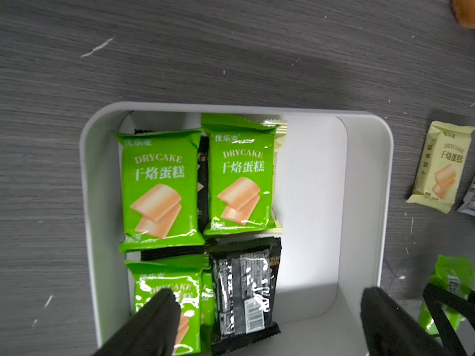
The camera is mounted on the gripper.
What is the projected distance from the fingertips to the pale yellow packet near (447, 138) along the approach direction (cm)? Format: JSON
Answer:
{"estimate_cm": 15.6}
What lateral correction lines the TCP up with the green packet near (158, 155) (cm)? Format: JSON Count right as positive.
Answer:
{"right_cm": -6.4}
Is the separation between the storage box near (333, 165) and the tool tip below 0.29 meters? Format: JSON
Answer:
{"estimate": true}
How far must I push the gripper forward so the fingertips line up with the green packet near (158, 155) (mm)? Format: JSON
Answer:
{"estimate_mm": 74}
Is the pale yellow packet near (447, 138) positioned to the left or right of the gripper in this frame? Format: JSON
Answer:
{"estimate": "right"}
